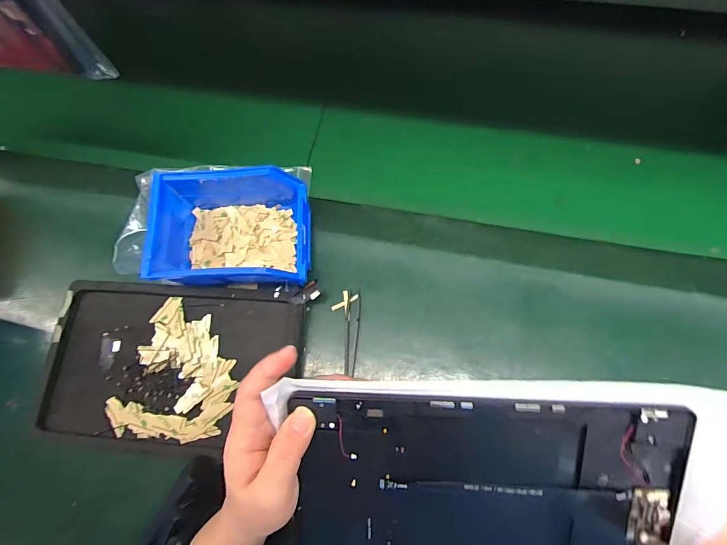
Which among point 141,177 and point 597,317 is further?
point 141,177

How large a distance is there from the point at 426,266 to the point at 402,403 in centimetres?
18.4

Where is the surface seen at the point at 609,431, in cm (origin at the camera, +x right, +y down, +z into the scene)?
(14.6, 9.4, 23.2)

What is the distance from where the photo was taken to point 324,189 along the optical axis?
0.445 meters

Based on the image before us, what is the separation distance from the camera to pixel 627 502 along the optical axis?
244mm

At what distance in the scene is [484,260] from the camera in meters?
0.398

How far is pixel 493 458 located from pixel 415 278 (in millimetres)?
189

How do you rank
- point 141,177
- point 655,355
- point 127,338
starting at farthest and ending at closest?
point 141,177 → point 127,338 → point 655,355

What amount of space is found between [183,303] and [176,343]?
1.71 inches

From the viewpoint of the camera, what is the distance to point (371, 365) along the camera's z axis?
0.383 m

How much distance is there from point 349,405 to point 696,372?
0.332m

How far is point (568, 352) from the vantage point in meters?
0.370

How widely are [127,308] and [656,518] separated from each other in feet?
1.571

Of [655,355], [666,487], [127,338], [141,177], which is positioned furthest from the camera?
[141,177]

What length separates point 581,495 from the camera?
0.246 m

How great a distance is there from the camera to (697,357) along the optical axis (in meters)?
0.362

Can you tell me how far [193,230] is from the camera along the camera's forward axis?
440mm

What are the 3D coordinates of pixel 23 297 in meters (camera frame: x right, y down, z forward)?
(-0.410, 0.030, 0.475)

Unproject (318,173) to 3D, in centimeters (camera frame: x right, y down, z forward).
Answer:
(-5.3, -11.5, 45.9)

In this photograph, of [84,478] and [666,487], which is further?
[84,478]

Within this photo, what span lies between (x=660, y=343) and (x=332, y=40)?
92.6 cm

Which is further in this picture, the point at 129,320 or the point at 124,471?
the point at 129,320

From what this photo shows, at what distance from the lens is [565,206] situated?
0.428 m
